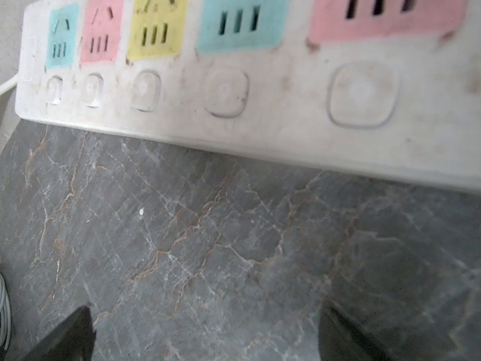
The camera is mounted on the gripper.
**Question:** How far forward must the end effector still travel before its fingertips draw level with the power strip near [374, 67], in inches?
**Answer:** 0.5 inches

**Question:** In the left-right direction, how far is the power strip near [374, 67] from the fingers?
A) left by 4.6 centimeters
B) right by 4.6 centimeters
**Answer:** B)

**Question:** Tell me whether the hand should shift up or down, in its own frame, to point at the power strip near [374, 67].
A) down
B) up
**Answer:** B)

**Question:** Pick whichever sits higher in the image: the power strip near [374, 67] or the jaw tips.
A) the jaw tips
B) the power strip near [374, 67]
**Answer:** B)

